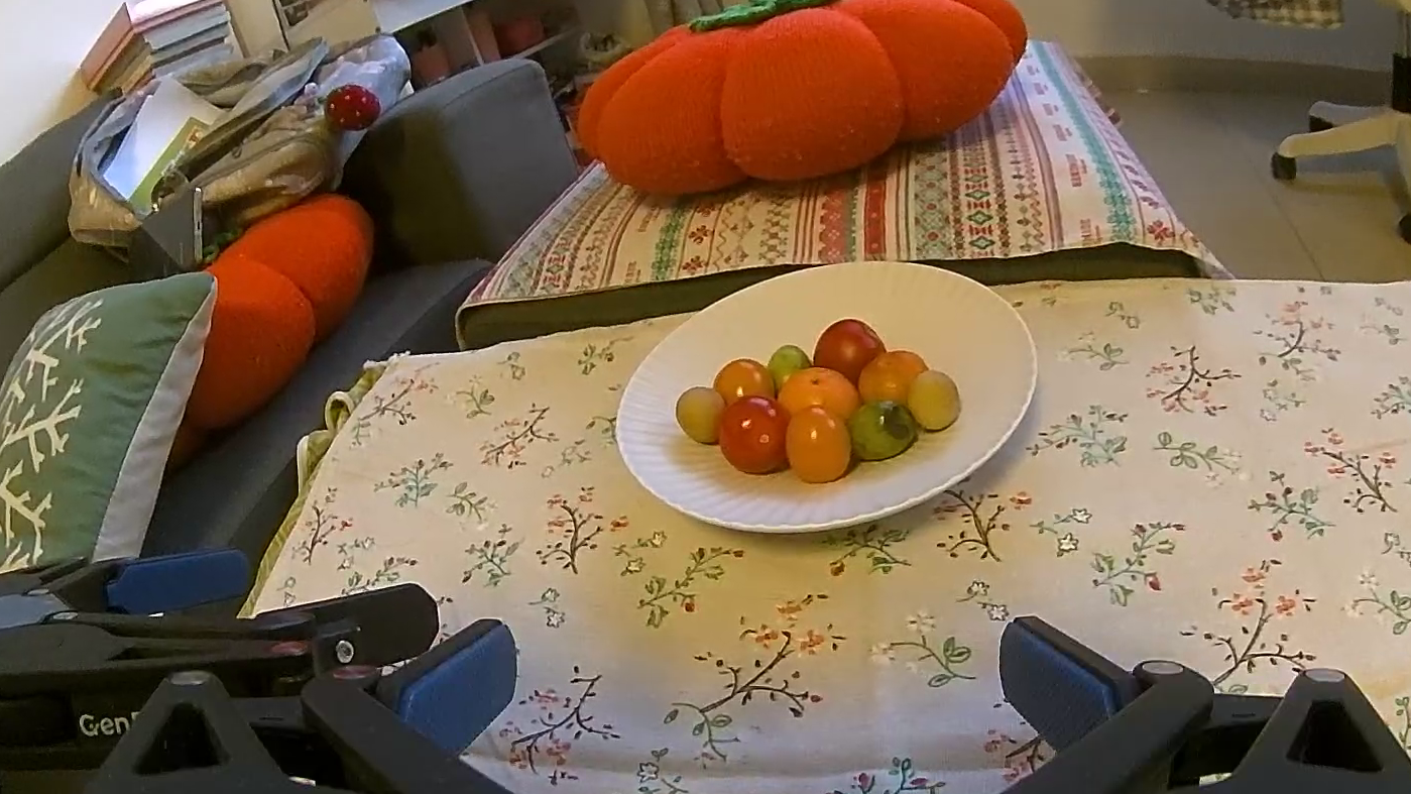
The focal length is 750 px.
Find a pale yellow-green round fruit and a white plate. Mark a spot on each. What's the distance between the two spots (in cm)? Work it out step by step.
Pale yellow-green round fruit: at (934, 399), depth ≈ 33.7 cm
White plate: at (945, 317), depth ≈ 39.5 cm
Gap across the image ≈ 5.3 cm
Depth gap = 39.5 − 33.7 = 5.8 cm
Distance = √(gap across the image² + depth gap²) = √(5.3² + 5.8²) = 7.9 cm
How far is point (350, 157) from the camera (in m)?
0.65
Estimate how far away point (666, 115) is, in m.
0.48
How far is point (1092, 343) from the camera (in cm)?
39.9
